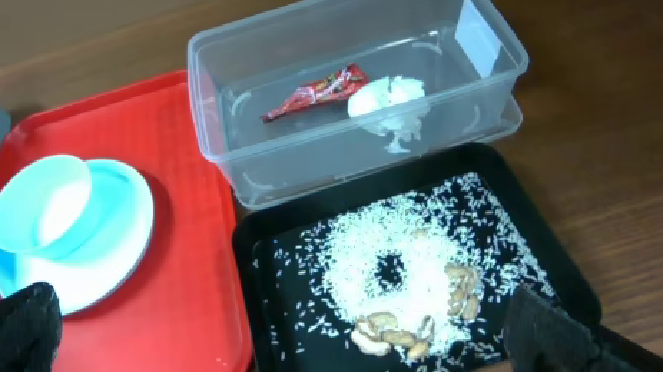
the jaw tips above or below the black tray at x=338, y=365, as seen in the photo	above
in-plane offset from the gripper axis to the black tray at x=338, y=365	right: 4.7 centimetres and down: 26.9 centimetres
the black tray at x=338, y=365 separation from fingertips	34.2 centimetres
